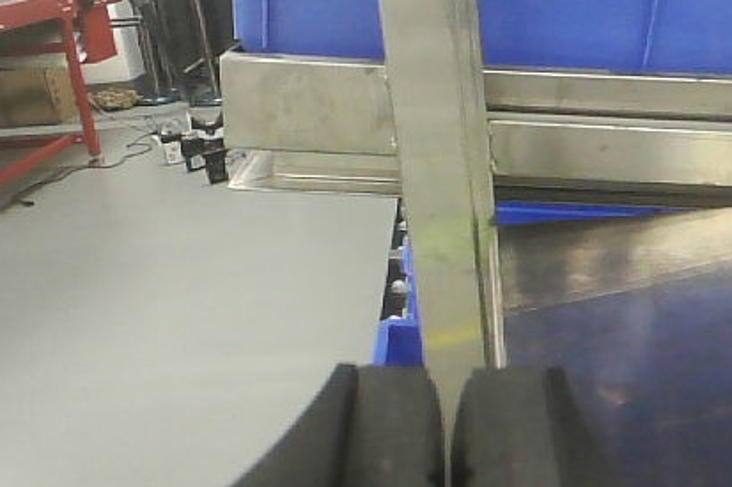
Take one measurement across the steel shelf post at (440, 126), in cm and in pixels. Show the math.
Real size ≈ 6.1 cm
Edge pixels: (396, 131), (486, 121)
Size in the image = √((486 - 396)² + (131 - 121)²) = 91 px
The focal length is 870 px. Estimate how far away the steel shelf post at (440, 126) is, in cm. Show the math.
Depth = focal length · real size / size in the image = 870 · 6.1 / 91 = 58.3 cm
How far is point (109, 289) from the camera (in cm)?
238.6
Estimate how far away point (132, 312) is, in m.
2.231
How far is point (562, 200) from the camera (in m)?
0.634
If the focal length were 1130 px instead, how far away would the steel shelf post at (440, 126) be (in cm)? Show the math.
Depth = focal length · real size / size in the image = 1130 · 6.1 / 91 = 75.7 cm
